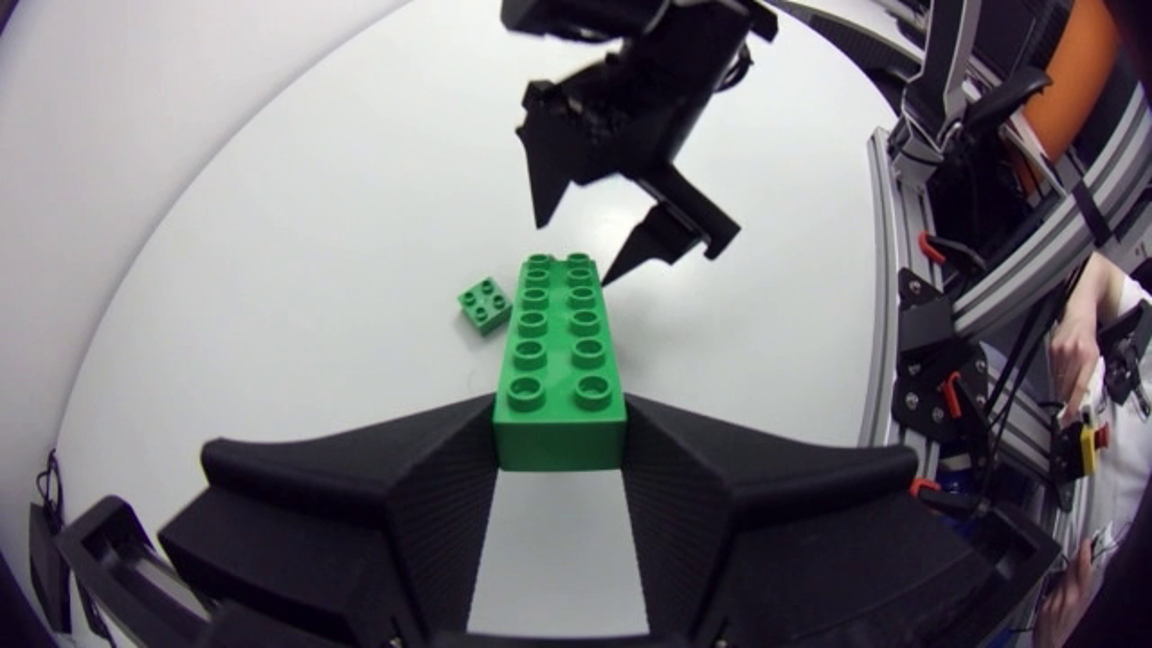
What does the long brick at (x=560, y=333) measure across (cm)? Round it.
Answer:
3
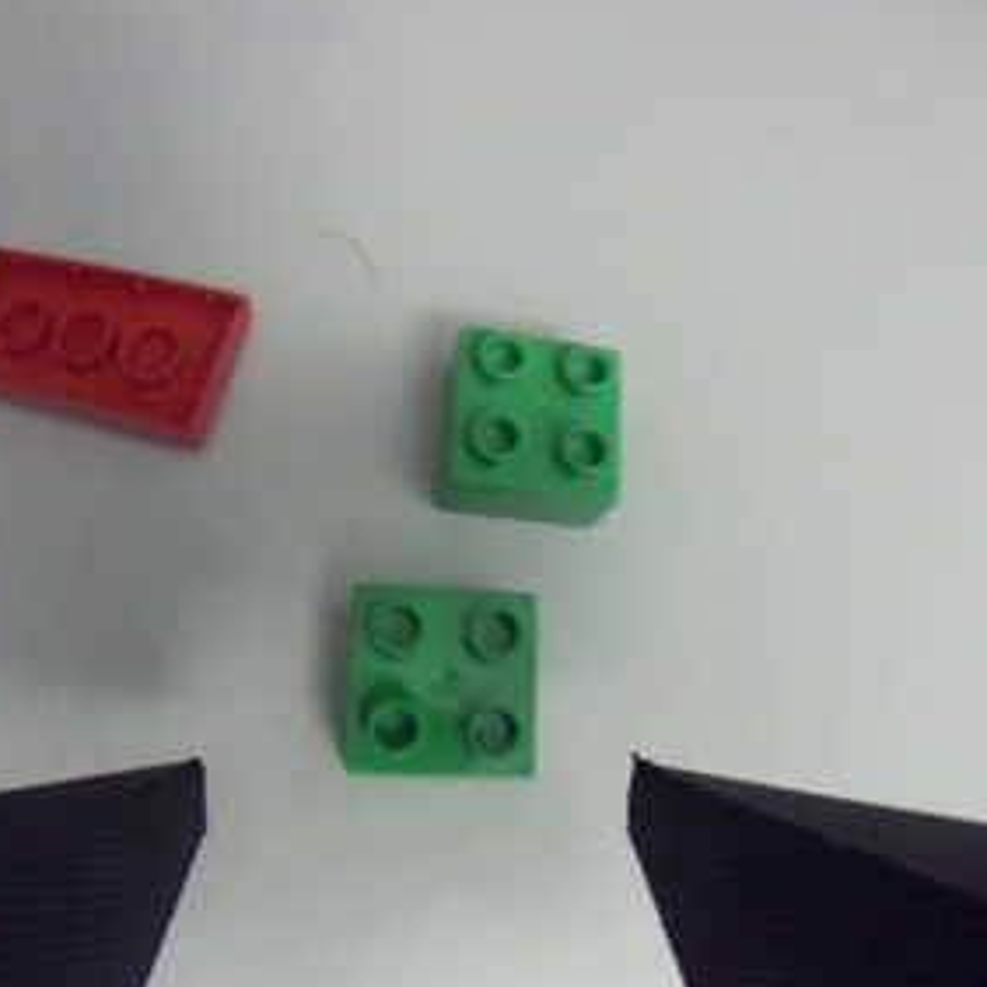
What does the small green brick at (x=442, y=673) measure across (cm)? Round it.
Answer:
3
